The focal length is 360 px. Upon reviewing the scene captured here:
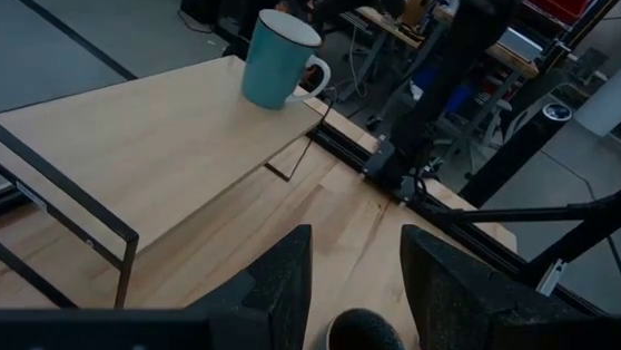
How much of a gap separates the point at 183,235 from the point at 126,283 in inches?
7.50

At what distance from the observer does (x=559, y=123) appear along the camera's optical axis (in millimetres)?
1546

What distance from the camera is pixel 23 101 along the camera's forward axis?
5.515 feet

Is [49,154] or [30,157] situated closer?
[30,157]

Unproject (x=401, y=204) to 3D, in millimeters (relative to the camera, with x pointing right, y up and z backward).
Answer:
(201, -65, -785)

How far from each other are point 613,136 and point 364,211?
5791mm

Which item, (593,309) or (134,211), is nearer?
(134,211)

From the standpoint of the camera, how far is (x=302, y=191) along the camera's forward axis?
682 millimetres

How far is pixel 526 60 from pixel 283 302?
108.37 inches

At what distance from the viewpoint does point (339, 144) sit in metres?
0.839

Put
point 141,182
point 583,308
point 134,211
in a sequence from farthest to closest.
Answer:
point 583,308 → point 141,182 → point 134,211

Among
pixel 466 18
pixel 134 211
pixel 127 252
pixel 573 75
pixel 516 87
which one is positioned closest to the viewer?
pixel 127 252

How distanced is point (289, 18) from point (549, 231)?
3.105m

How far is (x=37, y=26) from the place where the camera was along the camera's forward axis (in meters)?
2.116

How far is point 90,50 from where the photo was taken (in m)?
2.147

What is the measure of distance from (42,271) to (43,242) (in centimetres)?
3.9

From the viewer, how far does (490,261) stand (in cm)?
76.1

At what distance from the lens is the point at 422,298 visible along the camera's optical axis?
0.285ft

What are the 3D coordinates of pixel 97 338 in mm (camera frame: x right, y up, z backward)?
(-21, -16, -35)

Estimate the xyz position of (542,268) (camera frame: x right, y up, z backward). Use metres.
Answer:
(0.475, -0.190, -0.705)

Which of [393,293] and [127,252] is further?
[393,293]

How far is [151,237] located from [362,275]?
36.8 cm

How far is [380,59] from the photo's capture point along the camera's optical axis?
3.249 m
